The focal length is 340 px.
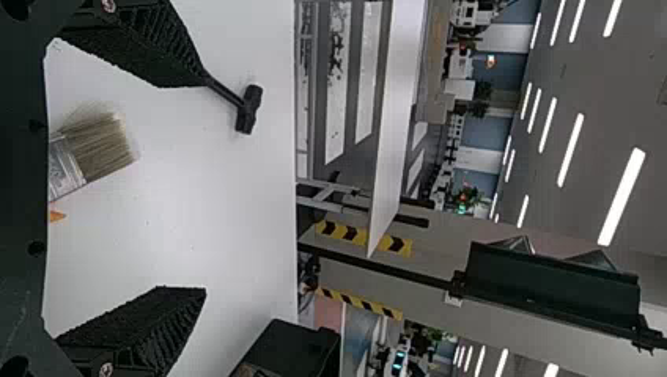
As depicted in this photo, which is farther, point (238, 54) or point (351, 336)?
point (351, 336)

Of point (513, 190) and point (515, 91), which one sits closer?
point (513, 190)

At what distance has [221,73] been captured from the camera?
0.438 metres

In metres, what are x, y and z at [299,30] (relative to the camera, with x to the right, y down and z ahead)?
(-0.198, -0.914, 1.981)

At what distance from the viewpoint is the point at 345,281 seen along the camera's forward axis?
2.888 metres

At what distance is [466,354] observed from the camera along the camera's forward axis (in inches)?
333.36

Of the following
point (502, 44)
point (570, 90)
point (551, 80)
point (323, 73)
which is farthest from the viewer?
point (502, 44)

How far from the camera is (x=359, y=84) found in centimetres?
317.7

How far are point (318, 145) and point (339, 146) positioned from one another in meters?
0.439

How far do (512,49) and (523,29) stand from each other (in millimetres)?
664

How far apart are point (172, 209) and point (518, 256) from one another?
1.694 metres

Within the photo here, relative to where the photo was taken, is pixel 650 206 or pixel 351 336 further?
pixel 351 336

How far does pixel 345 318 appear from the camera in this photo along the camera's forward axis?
429.9cm

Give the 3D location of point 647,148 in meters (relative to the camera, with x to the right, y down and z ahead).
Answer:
(3.030, -0.374, 3.268)

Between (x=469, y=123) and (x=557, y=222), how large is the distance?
7.749m

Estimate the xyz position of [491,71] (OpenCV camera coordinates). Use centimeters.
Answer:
(540.1, -396.5, 1161.0)

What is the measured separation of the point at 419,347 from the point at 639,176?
278.91 inches

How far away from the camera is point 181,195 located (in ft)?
1.360

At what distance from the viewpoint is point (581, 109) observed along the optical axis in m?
5.426

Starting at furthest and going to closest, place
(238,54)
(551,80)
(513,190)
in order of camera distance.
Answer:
(513,190)
(551,80)
(238,54)

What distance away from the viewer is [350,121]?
312.2 centimetres

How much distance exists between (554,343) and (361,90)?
100.20 inches

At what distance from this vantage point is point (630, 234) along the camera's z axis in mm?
3252
